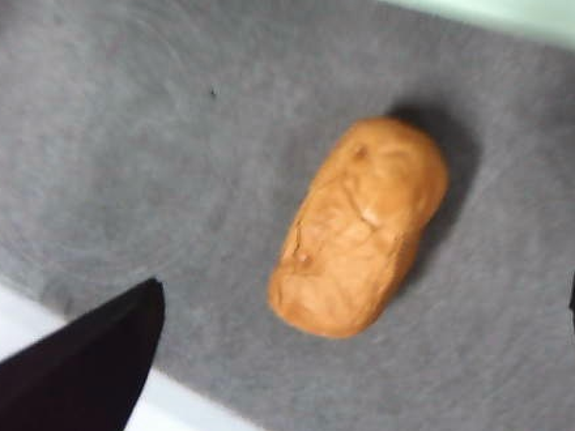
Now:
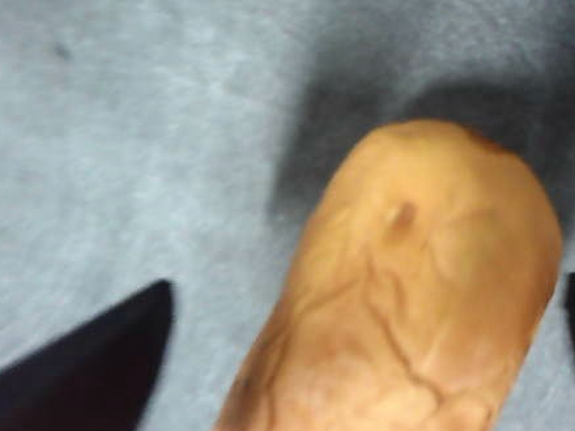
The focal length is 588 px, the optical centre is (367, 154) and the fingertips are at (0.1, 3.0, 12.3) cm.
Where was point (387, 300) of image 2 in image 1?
[351, 184]
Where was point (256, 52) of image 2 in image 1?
[310, 93]
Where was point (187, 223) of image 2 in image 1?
[268, 184]
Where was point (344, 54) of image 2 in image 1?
[352, 94]
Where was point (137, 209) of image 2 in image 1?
[243, 176]
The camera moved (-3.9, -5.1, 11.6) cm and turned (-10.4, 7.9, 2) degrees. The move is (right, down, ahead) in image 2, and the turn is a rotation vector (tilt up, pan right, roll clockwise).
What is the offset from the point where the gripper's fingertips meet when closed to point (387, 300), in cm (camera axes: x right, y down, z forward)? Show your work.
In image 1: (351, 184)
Lens distortion: small
With the camera's turn undone = (351, 184) rotated by (10.4, -7.9, -2) degrees = (268, 78)
Shift in y = 78 - 300 = -222 px
Pixels from centre = 78 - 154 = -76 px
Depth = (focal length * move down - pixels from centre * move ahead) / shift = (588 * (-5.1) - (-76) * 11.6) / (-222) = (-2998.8 - (-881.6)) / (-222) = -2117.2 / (-222) = 9.5 cm
Right of the camera = (x - centre x) * depth / focal length = (387 - 367) * 9.5 / 588 = 0.3 cm
Down from the camera = (y - centre y) * depth / focal length = (300 - 154) * 9.5 / 588 = 2.4 cm
Offset = (right, down, depth) - fingertips = (0.3, 2.4, 9.5) - (0.1, 3.0, 12.3) = (0.2, -0.6, -2.8) cm
Is that point where the fingertips would close? maybe
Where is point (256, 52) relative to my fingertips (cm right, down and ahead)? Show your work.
In image 1: (310, 93)
Lens distortion: small
With the camera's turn undone = (310, 93) rotated by (10.4, -7.9, -2) degrees = (218, -18)
Shift in y = -18 - 52 = -70 px
Pixels from centre = -18 - 154 = -172 px
Depth = (focal length * move down - pixels from centre * move ahead) / shift = (588 * (-5.1) - (-172) * 11.6) / (-70) = (-2998.8 - (-1995.2)) / (-70) = -1003.6 / (-70) = 14.3 cm
Right of the camera = (x - centre x) * depth / focal length = (256 - 367) * 14.3 / 588 = -2.7 cm
Down from the camera = (y - centre y) * depth / focal length = (52 - 154) * 14.3 / 588 = -2.5 cm
Offset = (right, down, depth) - fingertips = (-2.7, -2.5, 14.3) - (0.1, 3.0, 12.3) = (-2.8, -5.5, 2.0) cm
Is that point where the fingertips would close? no
